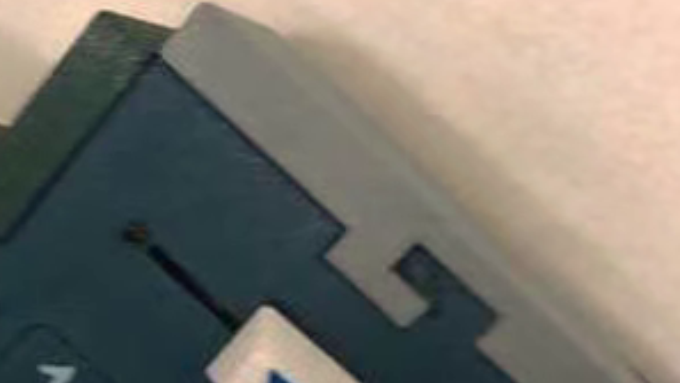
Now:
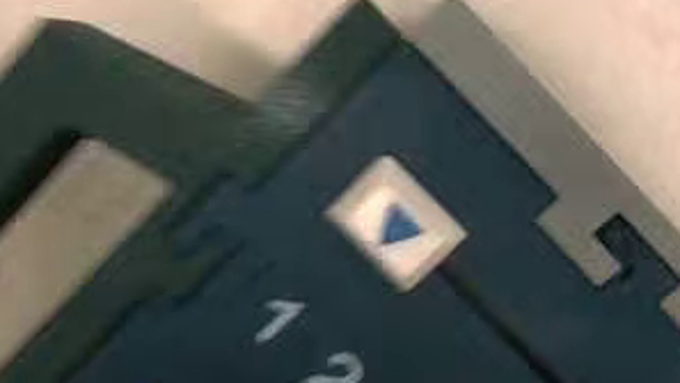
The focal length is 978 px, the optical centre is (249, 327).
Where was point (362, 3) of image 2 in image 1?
[106, 18]
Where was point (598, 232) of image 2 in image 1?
[397, 266]
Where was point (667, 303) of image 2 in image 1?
[484, 343]
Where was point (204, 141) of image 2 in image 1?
out of view
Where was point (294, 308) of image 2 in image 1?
[65, 372]
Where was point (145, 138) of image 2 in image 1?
out of view
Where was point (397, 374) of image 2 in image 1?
out of view
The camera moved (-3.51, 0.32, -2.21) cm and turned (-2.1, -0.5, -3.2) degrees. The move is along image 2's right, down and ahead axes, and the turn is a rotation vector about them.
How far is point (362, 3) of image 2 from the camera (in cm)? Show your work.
In image 1: (106, 18)
Lens distortion: small
Without the rotation = (106, 18) rotated by (2.1, 0.5, 3.2) degrees = (132, -29)
Parallax in x = 132 - 362 = -230 px
Pixels from centre = 132 - 249 = -117 px
Depth = (focal length * move right - pixels from centre * move ahead) / parallax = (978 * (-3.51) - (-117) * (-2.21)) / (-230) = (-3432.78 - 258.57) / (-230) = -3691.35 / (-230) = 16.0 cm
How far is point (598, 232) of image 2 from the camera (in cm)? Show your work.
In image 1: (397, 266)
Lens distortion: small
Without the rotation = (397, 266) rotated by (2.1, 0.5, 3.2) degrees = (410, 238)
Parallax in x = 410 - 598 = -188 px
Pixels from centre = 410 - 249 = 161 px
Depth = (focal length * move right - pixels from centre * move ahead) / parallax = (978 * (-3.51) - 161 * (-2.21)) / (-188) = (-3432.78 - (-355.81)) / (-188) = -3076.97 / (-188) = 16.4 cm
